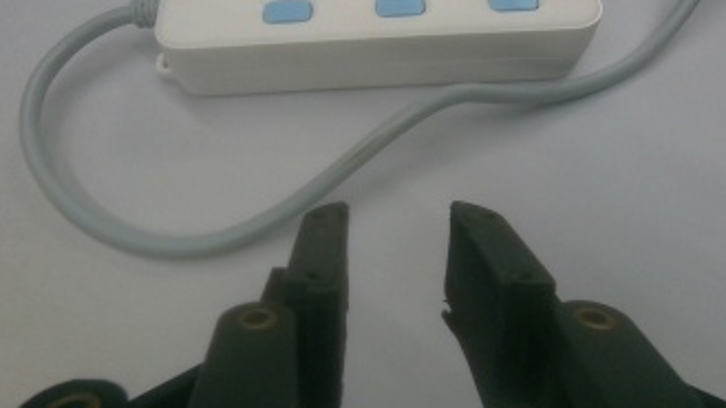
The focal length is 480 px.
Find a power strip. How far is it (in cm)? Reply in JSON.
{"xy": [290, 16], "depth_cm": 17.9}
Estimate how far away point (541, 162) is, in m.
0.183
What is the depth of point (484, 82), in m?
0.196
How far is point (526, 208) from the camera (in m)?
0.174
